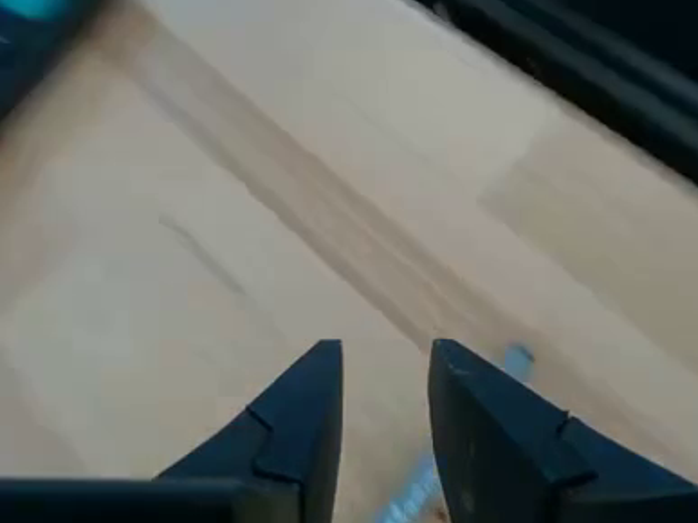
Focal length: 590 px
From where the picture was taken, the grey crayon at column 413, row 498 is about 166 mm away.
From where the picture was taken, the spot at pixel column 206, row 341 is about 190 mm away.
From where the picture was taken, the spot at pixel column 664, row 6 is about 222 mm away.
